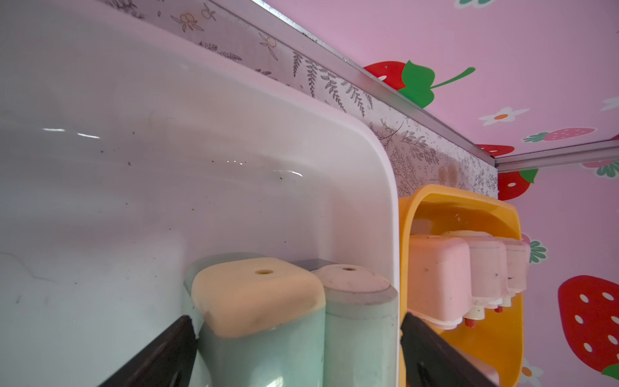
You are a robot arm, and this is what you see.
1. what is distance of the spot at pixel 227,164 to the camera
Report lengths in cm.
15.5 cm
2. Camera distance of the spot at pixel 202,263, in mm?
144 mm
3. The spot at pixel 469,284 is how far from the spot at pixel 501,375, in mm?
246 mm
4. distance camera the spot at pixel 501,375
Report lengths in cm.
31.4 cm
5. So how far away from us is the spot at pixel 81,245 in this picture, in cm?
11.2 cm
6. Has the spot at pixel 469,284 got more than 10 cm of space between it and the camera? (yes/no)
yes
